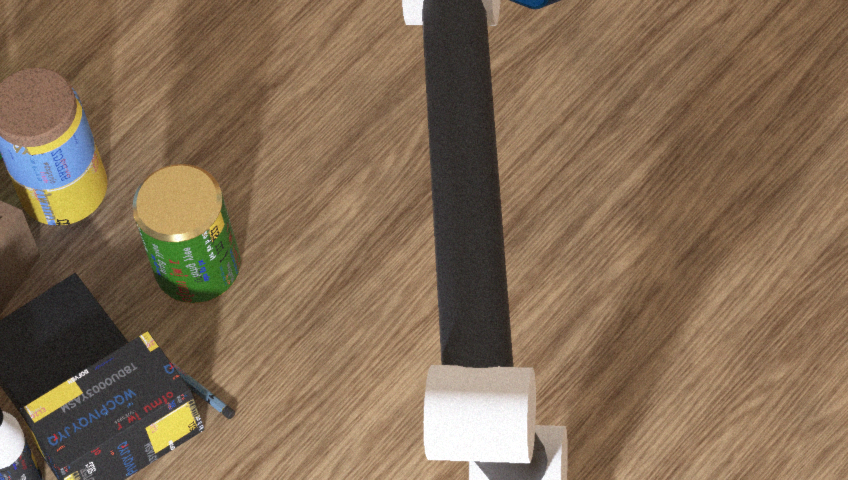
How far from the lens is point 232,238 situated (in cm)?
258.4

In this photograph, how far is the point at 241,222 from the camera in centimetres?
264.9

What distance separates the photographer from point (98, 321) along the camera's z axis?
8.433 ft

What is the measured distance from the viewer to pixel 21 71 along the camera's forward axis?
2.581m

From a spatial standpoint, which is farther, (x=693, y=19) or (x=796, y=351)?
(x=693, y=19)

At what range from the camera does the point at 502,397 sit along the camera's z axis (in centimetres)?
202.1

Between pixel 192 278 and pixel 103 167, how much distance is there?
0.155 meters

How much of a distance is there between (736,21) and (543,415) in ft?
1.360

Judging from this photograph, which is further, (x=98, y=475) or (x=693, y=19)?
(x=693, y=19)

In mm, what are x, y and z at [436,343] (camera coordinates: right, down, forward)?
(10, 85, 2571)

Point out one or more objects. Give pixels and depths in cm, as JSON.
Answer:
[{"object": "can", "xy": [187, 233], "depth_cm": 252.0}, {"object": "pencil", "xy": [206, 394], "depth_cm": 255.8}]

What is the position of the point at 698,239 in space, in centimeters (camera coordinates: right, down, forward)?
(22.9, 0.0, 259.7)

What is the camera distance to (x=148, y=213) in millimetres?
2533

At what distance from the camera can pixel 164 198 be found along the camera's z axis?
253.8 cm

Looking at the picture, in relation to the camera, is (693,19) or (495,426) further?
(693,19)

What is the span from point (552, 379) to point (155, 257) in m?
0.341

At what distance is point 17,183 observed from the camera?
103.16 inches

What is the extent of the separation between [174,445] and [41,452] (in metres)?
0.108
